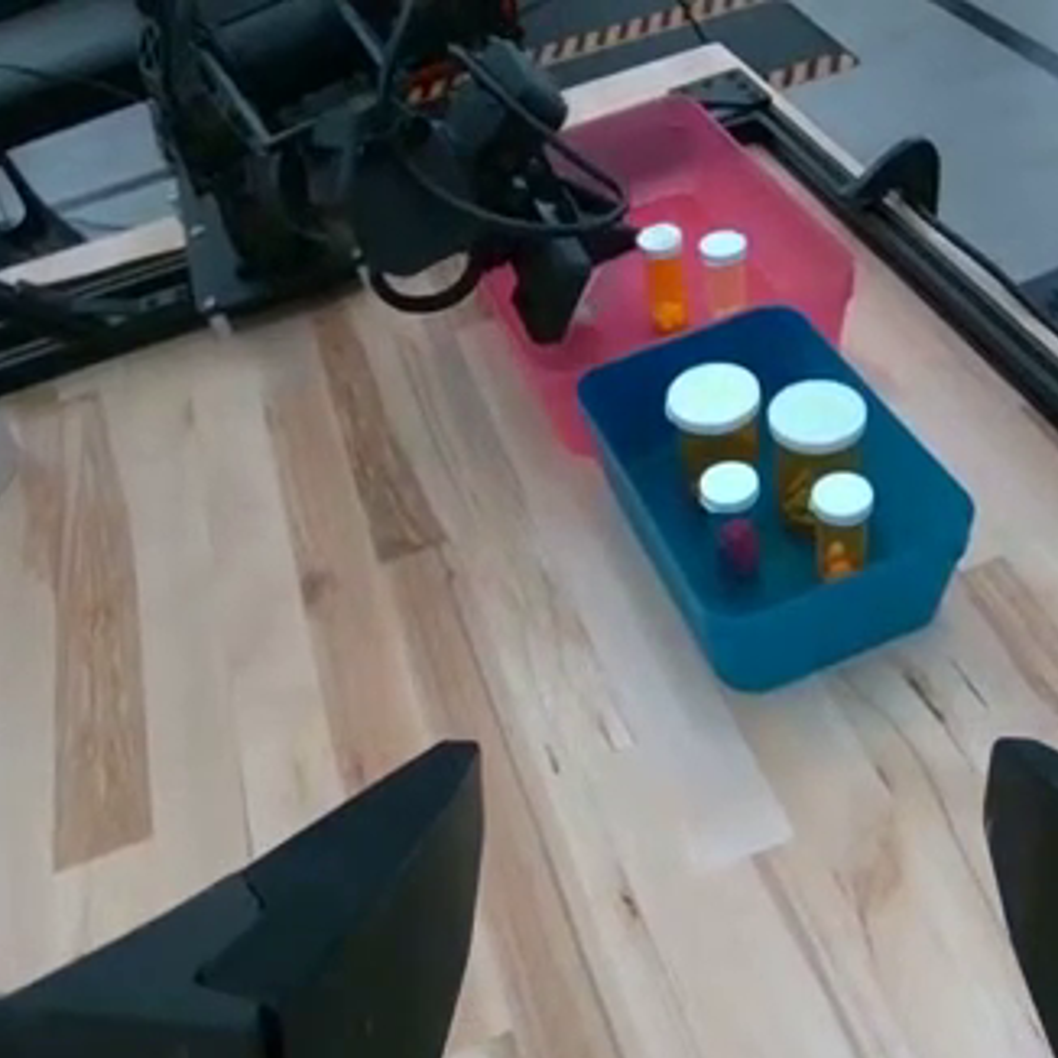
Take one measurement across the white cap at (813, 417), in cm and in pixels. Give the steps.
Actual size ≈ 4.4 cm
Edge pixels: (770, 417), (864, 417)
Apparent size = 864 − 770 = 94 px
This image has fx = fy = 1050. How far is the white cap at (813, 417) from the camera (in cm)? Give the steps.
Distance = focal length × actual size ÷ apparent size = 1050 × 4.4 ÷ 94 = 49.1 cm
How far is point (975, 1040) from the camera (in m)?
0.374
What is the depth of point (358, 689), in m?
0.516
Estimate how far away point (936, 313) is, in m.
0.652
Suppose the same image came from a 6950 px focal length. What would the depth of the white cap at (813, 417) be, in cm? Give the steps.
Distance = focal length × actual size ÷ apparent size = 6950 × 4.4 ÷ 94 = 325.3 cm
